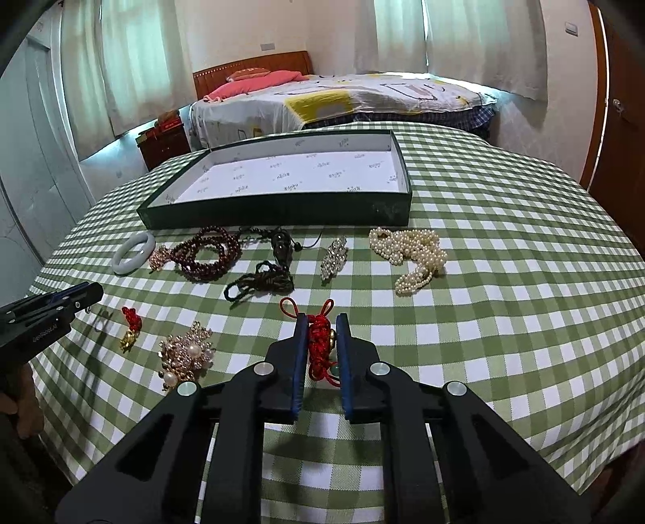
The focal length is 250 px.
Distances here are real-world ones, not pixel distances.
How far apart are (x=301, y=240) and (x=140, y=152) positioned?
8.638 ft

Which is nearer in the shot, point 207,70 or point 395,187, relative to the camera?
point 395,187

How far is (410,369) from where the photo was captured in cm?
12.5

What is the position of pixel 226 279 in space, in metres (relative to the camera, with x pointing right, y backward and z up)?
(-0.079, -0.194, -0.016)

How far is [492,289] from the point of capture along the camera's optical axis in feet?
0.503

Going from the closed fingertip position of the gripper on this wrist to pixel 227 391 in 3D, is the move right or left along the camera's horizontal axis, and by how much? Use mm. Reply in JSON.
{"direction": "left", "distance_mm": 30}

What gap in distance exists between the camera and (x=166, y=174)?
459mm

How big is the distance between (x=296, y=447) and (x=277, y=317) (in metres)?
0.087

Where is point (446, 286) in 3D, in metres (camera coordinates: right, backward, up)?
(0.089, -0.163, -0.019)

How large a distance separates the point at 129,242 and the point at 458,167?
1.545 ft

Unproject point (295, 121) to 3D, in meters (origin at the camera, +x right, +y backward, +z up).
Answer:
(-0.073, -0.590, 0.368)

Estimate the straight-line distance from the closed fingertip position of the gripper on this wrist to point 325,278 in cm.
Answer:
5.6

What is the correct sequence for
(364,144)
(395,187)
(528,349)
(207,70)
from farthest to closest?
(207,70)
(364,144)
(395,187)
(528,349)

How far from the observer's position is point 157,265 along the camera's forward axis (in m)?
0.217

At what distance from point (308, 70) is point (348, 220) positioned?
9.899 feet

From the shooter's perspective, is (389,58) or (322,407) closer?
(322,407)

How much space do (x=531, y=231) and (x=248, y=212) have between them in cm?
29.6

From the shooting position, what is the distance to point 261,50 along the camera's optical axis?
1.934 m

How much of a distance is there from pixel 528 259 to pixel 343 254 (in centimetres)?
17.2

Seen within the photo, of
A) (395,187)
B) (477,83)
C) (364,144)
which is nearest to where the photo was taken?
(395,187)

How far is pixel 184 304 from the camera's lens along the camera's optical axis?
177mm

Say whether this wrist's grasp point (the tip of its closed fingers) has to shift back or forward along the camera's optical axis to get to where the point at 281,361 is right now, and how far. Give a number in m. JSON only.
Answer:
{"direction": "back", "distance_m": 0.045}

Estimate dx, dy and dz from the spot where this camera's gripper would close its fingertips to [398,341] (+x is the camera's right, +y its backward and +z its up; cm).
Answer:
(4.4, -1.0, -1.2)

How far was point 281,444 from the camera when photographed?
0.325 feet

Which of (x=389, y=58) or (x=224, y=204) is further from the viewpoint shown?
(x=389, y=58)

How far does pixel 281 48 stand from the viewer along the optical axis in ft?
6.662

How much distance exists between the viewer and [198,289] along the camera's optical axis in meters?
0.189
